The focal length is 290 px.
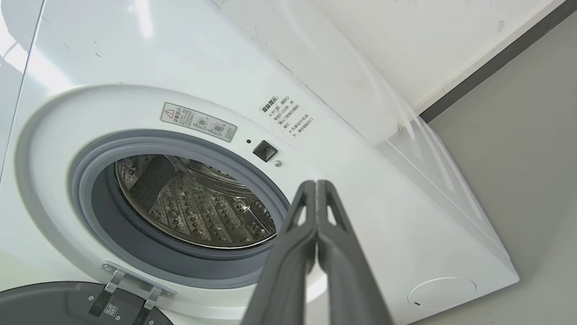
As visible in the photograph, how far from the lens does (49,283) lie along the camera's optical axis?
48.3 cm

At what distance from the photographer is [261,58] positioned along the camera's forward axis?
0.263 meters

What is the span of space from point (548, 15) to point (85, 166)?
41.22 inches

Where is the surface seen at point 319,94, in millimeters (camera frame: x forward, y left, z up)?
(285, -31, 68)

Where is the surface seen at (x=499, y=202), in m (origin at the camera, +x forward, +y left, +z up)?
(0.554, -0.443, -0.084)

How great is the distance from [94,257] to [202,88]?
1.420 feet

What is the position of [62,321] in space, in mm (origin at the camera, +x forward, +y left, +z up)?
(463, 365, -257)

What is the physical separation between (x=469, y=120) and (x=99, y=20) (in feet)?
2.734

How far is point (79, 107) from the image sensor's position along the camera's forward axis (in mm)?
335

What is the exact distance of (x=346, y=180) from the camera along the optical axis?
1.091 feet

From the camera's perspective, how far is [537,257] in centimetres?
44.0

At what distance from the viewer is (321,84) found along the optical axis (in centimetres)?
31.4

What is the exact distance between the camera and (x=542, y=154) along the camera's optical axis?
536mm

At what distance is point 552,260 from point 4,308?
871mm

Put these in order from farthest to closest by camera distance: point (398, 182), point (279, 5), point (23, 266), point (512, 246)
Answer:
point (23, 266), point (512, 246), point (279, 5), point (398, 182)

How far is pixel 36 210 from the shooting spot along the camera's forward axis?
454 millimetres

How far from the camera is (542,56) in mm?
668

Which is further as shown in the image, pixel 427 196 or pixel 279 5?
pixel 279 5

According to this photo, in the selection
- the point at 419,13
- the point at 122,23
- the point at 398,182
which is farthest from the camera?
the point at 419,13

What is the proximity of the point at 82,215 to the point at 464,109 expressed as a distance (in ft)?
3.066

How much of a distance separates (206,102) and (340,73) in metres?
0.201

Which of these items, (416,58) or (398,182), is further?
(416,58)

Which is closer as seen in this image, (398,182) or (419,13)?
(398,182)
